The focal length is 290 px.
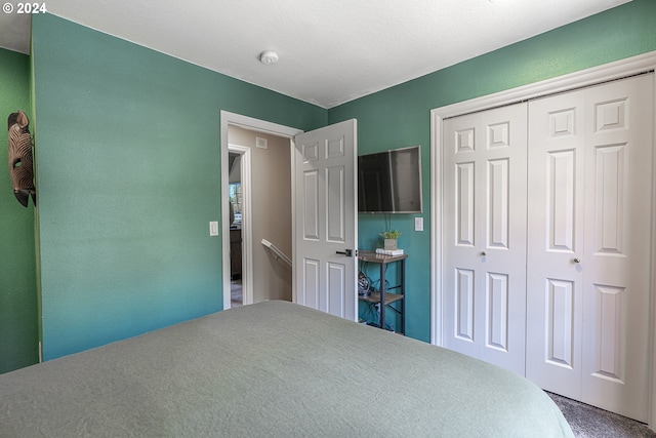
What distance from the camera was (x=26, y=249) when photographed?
2.08 metres

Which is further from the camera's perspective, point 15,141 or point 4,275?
point 4,275

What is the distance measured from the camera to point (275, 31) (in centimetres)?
188

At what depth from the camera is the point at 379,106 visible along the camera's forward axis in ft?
9.17

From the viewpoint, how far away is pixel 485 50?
83.9 inches

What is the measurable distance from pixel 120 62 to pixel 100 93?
0.26 metres

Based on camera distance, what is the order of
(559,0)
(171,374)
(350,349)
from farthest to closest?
(559,0)
(350,349)
(171,374)

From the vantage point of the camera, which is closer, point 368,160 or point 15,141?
point 15,141

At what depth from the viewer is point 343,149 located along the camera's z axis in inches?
100

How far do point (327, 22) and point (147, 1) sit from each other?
100cm

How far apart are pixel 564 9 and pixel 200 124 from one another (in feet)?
8.17

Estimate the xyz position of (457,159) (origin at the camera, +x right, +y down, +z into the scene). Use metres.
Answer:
(1.03, -0.47, 2.34)

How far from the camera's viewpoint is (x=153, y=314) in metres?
2.04

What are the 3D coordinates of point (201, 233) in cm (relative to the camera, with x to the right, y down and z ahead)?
(-99, 11, 230)

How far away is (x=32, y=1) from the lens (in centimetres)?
159

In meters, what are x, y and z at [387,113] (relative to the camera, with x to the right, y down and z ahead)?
(0.56, -0.98, 2.74)

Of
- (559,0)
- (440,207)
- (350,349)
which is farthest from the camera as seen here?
(440,207)

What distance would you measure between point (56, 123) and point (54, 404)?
1606 millimetres

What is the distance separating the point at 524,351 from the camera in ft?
6.79

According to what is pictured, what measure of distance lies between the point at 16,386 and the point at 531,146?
2.78 metres

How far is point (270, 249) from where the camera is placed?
3.92 m

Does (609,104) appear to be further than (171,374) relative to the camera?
Yes

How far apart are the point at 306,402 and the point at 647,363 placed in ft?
6.79
